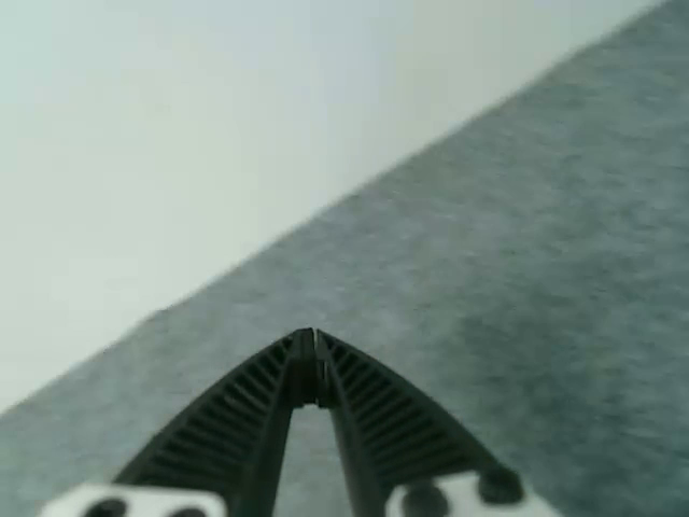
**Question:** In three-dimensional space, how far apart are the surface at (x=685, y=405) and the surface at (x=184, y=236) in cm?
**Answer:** 35.2

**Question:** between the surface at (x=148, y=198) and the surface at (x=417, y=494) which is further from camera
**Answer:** surface at (x=148, y=198)

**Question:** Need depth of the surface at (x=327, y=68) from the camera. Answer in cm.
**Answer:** 36.1

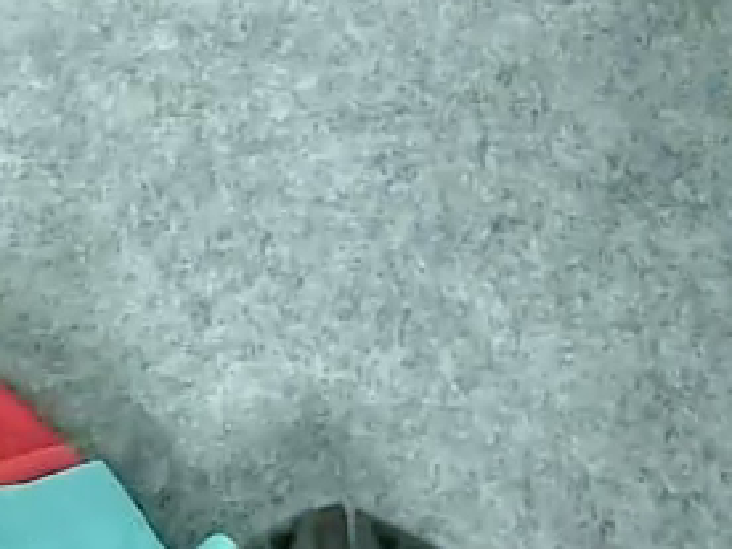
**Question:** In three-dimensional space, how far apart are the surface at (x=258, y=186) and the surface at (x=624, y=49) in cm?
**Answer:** 9.0

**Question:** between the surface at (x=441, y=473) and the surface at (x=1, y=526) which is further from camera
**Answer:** surface at (x=441, y=473)

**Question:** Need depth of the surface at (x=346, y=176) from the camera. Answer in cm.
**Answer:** 27.9

